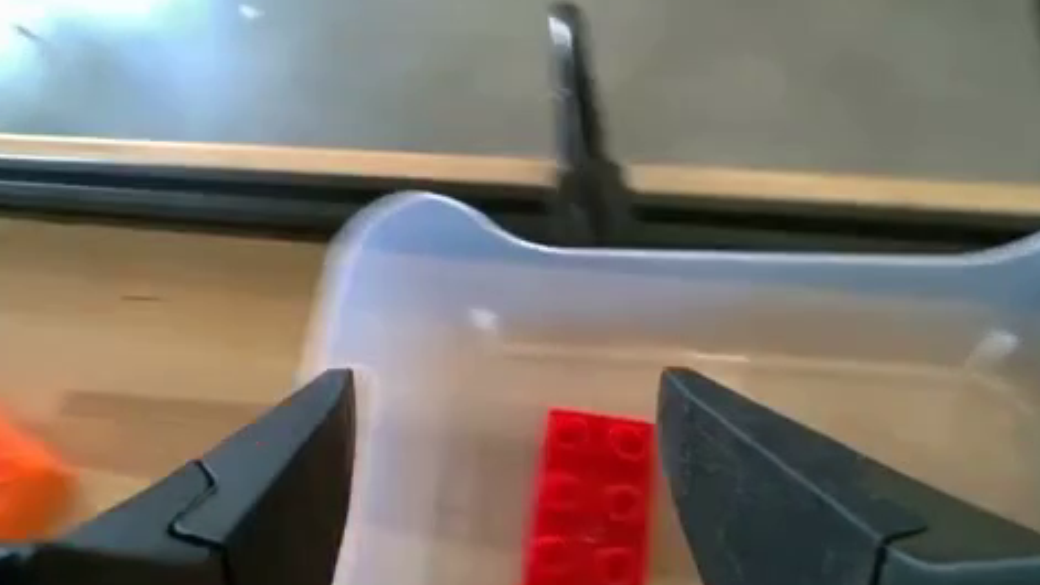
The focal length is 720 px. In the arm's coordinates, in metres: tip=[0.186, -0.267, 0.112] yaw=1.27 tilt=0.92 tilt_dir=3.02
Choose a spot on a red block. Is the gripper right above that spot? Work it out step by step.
Red block: pixel (588, 541)
Where the gripper would land: (567, 523)
Gap right in the image ≈ 0.005 m
Gap up in the image ≈ -0.005 m
Image right, in the arm's axes = (cos(yaw), sin(yaw)) = (cos(1.27), sin(1.27)) = (0.296, 0.955)
Image up, in the arm's axes = (-sin(yaw), cos(yaw)) = (-0.955, 0.296)
Move = gap right × image right + gap up × image up = 0.005 × (0.296, 0.955) + (-0.005) × (-0.955, 0.296) = (0.006, 0.003) m
Target = tip + move = (0.186, -0.267) + (0.006, 0.003) = (0.192, -0.264) m
Length of the move = √(0.006² + 0.003²) = 0.007 m
Lined up (within 0.02 m)? 0.007 < 0.02, so yes
